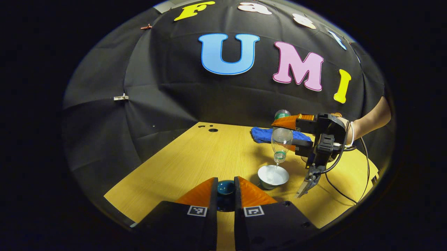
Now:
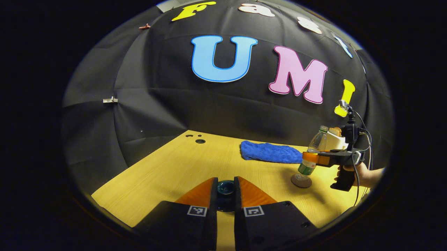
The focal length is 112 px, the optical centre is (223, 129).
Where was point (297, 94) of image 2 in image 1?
[298, 83]
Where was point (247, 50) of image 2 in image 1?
[250, 46]
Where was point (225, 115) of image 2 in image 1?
[234, 105]
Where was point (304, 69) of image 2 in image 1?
[303, 60]
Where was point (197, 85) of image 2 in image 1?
[207, 79]
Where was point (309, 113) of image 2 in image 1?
[311, 99]
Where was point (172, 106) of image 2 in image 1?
[183, 100]
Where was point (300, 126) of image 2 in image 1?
[303, 112]
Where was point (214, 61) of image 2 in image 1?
[222, 56]
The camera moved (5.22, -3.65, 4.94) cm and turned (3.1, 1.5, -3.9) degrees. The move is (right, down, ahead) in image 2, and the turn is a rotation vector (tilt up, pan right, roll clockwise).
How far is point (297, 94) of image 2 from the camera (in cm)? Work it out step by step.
Match in image 1: (298, 83)
Lens distortion: too large to triangulate
Depth by eye ≈ 47.3 cm
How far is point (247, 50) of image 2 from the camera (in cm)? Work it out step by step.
Match in image 1: (250, 46)
Lens distortion: too large to triangulate
Depth by eye ≈ 41.1 cm
